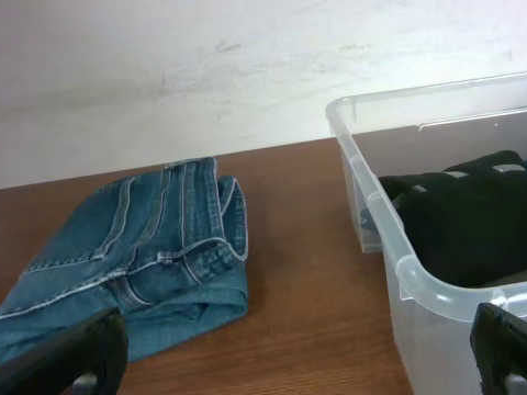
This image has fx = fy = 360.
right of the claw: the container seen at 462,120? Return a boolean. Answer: True
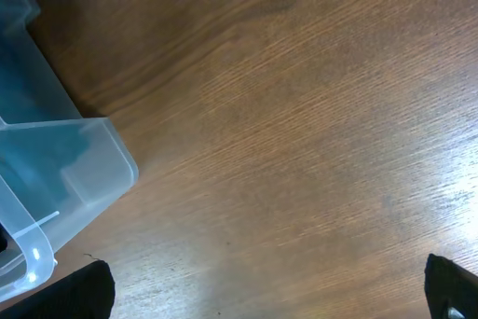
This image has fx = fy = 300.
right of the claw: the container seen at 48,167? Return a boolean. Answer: False
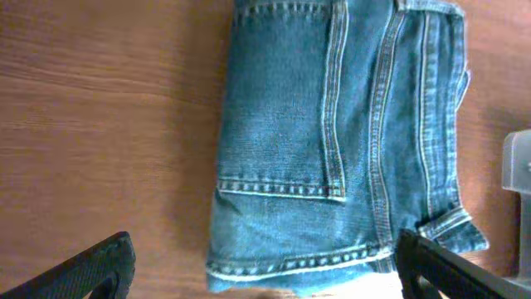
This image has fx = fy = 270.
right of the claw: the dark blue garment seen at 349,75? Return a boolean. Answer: True
